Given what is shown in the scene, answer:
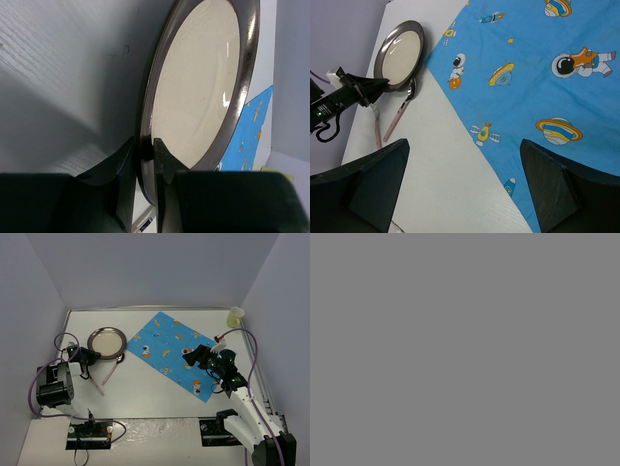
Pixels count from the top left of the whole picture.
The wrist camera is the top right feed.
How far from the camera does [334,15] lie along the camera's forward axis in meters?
0.690

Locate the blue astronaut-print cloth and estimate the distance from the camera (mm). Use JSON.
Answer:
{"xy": [528, 87], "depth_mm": 310}

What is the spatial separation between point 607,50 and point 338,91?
1.930 feet

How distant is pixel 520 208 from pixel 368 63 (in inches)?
31.22

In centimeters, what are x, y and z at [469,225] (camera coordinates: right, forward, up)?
(1.0, 32.2, -18.6)

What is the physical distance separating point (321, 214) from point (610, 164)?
27.3 centimetres

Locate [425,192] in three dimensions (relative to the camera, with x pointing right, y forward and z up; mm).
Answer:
(-81, 406, -163)

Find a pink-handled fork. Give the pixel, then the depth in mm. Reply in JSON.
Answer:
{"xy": [377, 129], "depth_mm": 590}

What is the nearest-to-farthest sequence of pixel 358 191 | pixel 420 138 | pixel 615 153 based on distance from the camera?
pixel 358 191
pixel 615 153
pixel 420 138

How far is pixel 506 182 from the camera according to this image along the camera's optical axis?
29.8 centimetres

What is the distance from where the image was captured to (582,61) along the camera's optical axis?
267 mm

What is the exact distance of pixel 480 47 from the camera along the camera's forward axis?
39.9 cm

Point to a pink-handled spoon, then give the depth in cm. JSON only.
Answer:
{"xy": [400, 113], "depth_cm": 52.8}

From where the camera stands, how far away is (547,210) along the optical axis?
0.321 ft

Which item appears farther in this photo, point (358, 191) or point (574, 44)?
point (574, 44)

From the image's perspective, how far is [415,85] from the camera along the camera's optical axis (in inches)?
19.64

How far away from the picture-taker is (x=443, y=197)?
37.1 cm

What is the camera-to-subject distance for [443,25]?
1.653 feet

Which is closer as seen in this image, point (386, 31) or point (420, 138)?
point (420, 138)

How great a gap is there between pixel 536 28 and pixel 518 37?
1.26 inches
